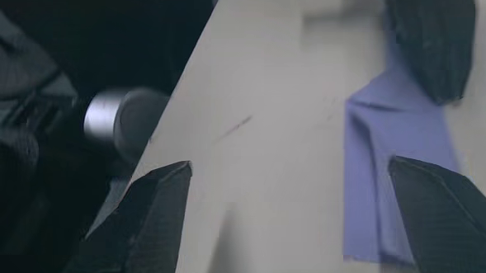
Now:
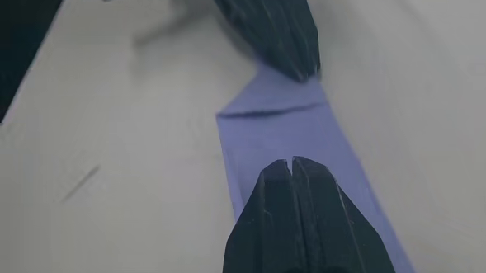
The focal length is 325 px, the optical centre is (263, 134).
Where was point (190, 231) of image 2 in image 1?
[306, 181]
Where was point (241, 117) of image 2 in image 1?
[364, 103]
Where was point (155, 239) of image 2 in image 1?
[279, 180]
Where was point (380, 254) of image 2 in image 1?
on the gripper
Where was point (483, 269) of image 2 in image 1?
out of view
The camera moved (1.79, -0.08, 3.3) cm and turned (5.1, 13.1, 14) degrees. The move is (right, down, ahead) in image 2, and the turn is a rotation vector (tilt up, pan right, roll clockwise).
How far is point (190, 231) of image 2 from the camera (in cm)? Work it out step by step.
In image 1: (306, 181)
Lens distortion: small
With the camera's turn undone = (306, 181) rotated by (-5.1, -13.1, -14) degrees = (246, 207)
Disparity in x = 246 - 190 = 56 px
Pixels from centre = 246 - 263 = -17 px
Depth = (focal length × move right - pixels from centre × move ahead) / disparity = (325 × 1.79 - (-17) × 3.3) / 56 = (581.75 - (-56.1)) / 56 = 637.85 / 56 = 11.4 cm
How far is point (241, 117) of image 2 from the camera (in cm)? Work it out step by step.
In image 1: (364, 103)
Lens distortion: small
With the camera's turn undone = (364, 103) rotated by (-5.1, -13.1, -14) degrees = (280, 119)
Disparity in x = 280 - 241 = 39 px
Pixels from centre = 280 - 263 = 17 px
Depth = (focal length × move right - pixels from centre × move ahead) / disparity = (325 × 1.79 - 17 × 3.3) / 39 = (581.75 - 56.1) / 39 = 525.65 / 39 = 13.5 cm
